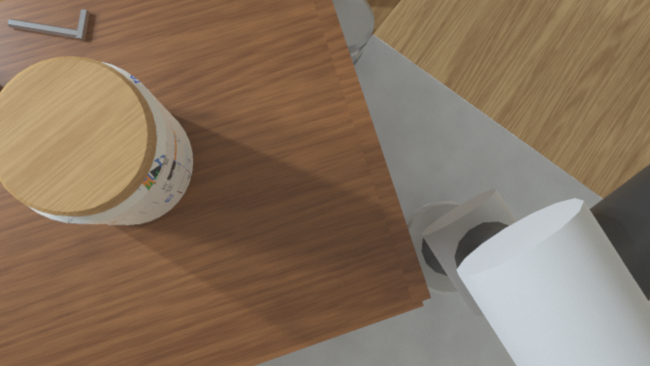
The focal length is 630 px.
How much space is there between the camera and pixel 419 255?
2.390ft

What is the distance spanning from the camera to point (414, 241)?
2.392 ft

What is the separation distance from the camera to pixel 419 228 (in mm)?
731

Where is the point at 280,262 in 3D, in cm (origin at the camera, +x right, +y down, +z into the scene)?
(-3.0, 5.4, 42.4)

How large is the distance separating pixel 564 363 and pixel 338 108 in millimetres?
215

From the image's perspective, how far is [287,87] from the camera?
0.433 m

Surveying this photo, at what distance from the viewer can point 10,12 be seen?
42.3cm

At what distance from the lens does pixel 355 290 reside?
426 millimetres

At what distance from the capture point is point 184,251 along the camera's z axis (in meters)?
0.420

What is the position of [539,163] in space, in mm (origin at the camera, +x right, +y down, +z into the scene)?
(270, -24, 783)

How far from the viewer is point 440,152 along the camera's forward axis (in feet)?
2.542
